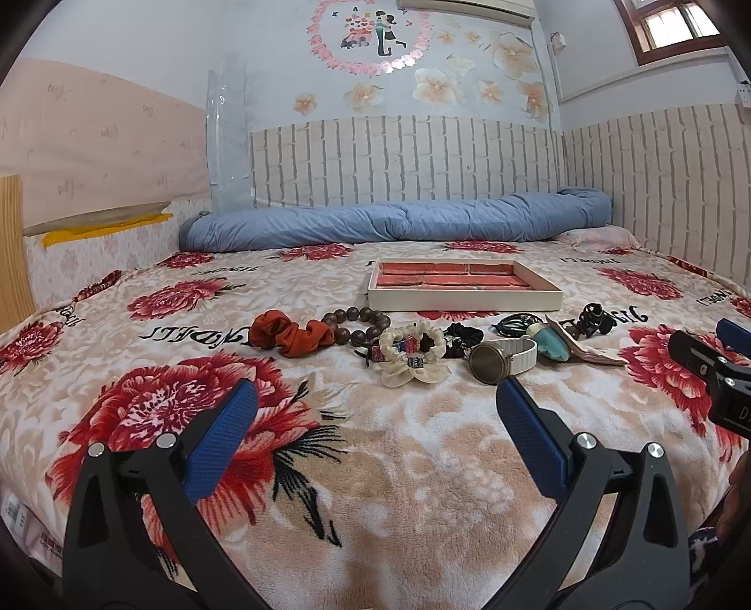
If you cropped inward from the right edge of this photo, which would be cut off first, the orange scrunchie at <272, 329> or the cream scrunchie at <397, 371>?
The cream scrunchie.
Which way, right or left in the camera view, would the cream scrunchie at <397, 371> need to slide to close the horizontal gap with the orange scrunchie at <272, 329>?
Left.
